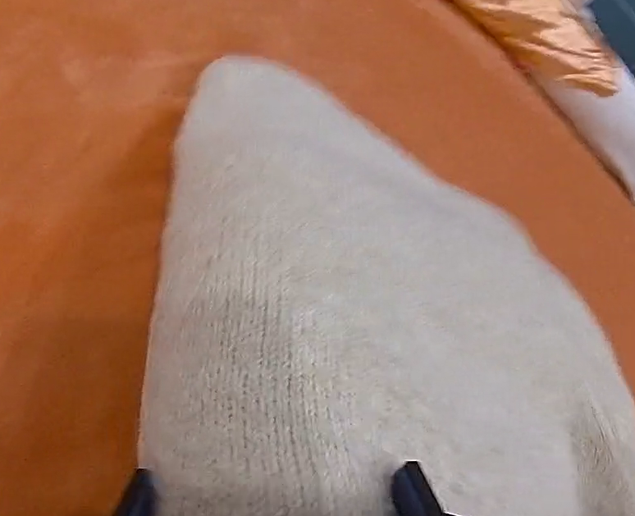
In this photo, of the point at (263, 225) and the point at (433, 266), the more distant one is the point at (433, 266).
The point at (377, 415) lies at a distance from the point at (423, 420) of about 0.7in.
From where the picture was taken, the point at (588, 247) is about 21.7in away.
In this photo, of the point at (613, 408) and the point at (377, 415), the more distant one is the point at (613, 408).
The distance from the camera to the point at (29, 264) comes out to 6.2in.
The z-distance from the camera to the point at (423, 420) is 5.8in.
